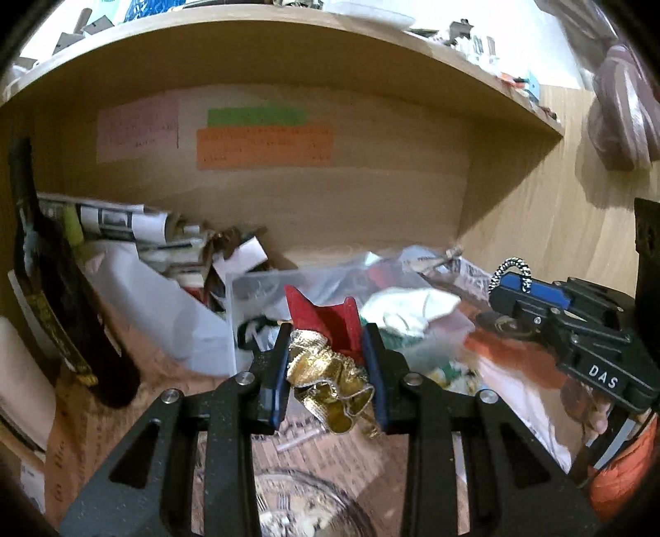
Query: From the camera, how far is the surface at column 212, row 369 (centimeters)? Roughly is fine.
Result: 25 cm
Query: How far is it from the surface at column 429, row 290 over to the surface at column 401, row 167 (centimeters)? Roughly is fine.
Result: 26 cm
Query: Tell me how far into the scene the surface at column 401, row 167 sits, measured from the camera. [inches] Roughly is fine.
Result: 17 in
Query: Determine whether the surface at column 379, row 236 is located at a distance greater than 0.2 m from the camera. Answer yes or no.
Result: yes
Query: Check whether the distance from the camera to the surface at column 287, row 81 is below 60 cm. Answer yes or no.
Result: yes
